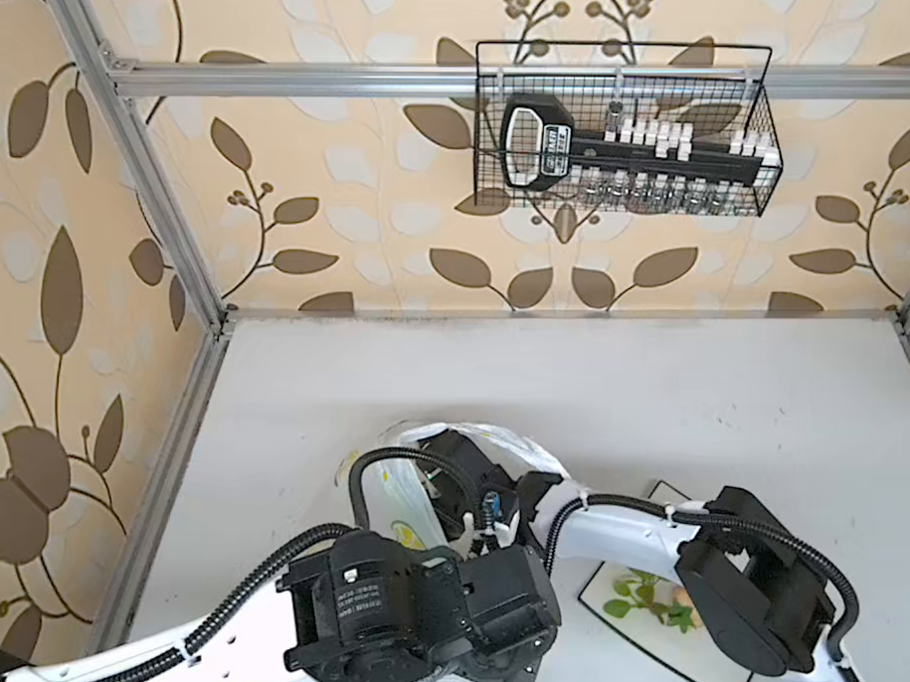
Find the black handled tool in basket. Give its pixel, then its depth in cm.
(541, 146), 85.9 cm
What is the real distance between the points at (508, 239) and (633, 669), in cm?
65.3
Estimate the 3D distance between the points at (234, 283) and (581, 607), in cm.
79.1
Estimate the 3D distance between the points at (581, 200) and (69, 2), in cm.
64.4
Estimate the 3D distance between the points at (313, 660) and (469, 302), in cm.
90.5
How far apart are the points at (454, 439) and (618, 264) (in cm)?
54.7
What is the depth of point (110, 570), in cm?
99.1
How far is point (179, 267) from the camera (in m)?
1.172
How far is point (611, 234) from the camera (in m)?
1.150
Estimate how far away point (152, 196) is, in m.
1.057
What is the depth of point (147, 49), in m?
0.932
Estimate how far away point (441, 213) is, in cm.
110.9
